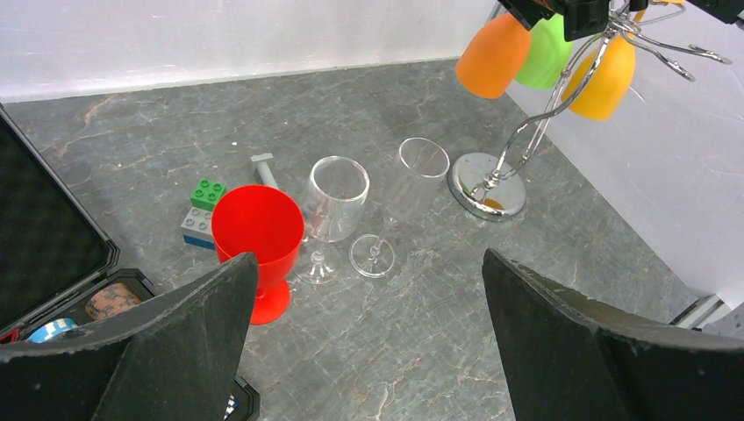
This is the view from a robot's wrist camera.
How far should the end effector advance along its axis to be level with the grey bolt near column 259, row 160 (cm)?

32.8 cm forward.

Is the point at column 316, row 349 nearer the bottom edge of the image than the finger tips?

Yes.

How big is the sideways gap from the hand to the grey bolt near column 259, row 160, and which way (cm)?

Maybe 16.8 cm to the left.

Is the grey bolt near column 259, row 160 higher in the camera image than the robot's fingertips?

Yes.

